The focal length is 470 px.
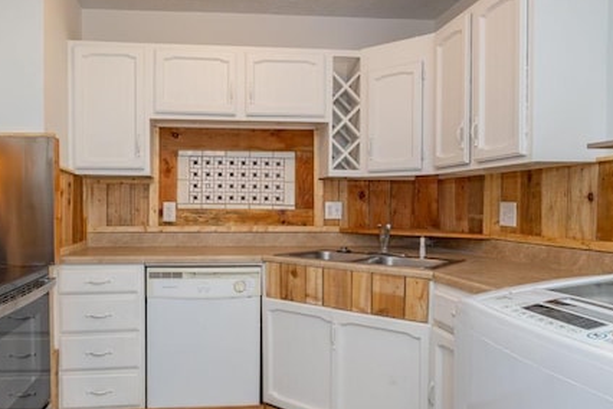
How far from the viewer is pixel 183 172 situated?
2936mm

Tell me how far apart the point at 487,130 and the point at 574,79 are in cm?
35

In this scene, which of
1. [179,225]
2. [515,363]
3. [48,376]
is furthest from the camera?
[179,225]

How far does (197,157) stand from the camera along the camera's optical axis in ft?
9.69

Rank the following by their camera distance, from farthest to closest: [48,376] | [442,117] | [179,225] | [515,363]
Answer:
[179,225] → [442,117] → [48,376] → [515,363]

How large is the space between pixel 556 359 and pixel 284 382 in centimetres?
169

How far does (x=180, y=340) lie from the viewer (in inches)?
91.5

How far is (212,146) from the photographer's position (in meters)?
2.97

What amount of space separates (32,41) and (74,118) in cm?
50

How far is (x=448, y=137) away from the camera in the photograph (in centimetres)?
243

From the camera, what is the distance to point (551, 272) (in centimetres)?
196

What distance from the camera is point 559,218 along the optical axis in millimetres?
2139

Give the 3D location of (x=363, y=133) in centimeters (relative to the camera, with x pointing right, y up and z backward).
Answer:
(32, 41, -281)

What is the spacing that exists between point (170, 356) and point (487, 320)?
169 cm

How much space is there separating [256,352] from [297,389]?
0.28m

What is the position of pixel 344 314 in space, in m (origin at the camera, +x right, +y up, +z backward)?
(0.17, -0.51, -2.19)

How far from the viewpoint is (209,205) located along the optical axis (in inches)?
117

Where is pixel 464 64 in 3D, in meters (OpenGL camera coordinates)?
(0.70, 0.64, -2.26)

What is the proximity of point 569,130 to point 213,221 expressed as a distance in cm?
195

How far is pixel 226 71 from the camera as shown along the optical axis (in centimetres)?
267

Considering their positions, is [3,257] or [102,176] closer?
[3,257]

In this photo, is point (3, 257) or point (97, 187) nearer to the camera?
point (3, 257)

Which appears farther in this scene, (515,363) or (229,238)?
(229,238)
